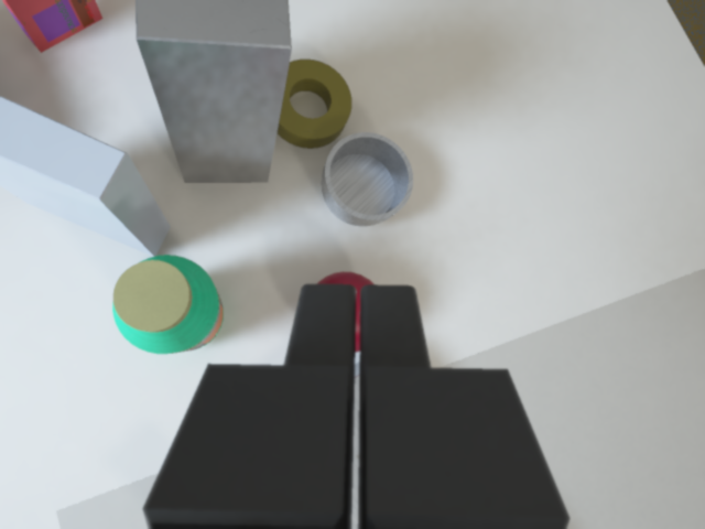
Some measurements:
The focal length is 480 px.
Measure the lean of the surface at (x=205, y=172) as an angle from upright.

0°

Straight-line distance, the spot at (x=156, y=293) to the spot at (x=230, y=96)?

0.101 m

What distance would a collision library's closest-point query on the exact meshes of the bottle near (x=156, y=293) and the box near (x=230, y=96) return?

0.070 m

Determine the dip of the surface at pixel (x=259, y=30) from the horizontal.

0°

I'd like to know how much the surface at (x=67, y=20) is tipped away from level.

90°

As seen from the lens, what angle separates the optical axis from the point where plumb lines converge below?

16°

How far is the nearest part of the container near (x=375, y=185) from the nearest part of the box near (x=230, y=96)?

0.038 m

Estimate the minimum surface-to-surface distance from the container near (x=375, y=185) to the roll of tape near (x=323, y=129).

0.010 m

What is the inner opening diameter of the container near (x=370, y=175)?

0.059 m

